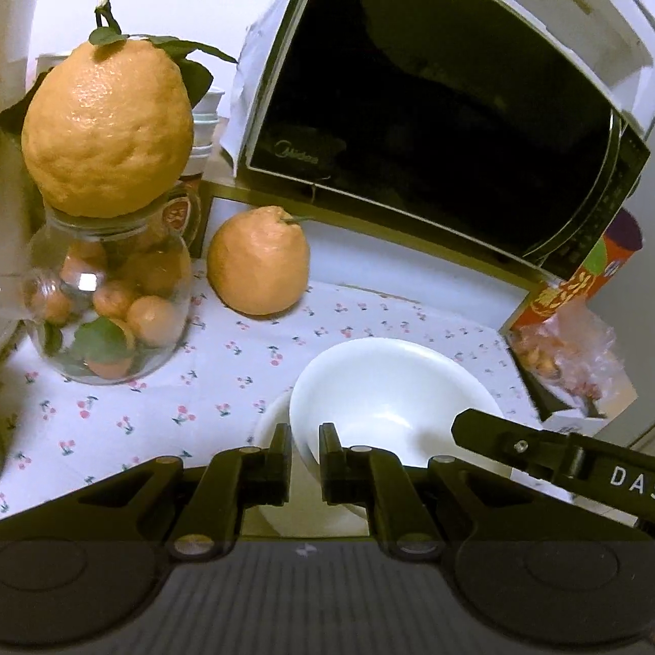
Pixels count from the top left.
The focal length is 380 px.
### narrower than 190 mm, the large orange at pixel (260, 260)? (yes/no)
yes

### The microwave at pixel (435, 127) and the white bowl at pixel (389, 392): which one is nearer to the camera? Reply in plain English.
Comparing the microwave at pixel (435, 127) with the white bowl at pixel (389, 392), the nearer to the camera is the white bowl.

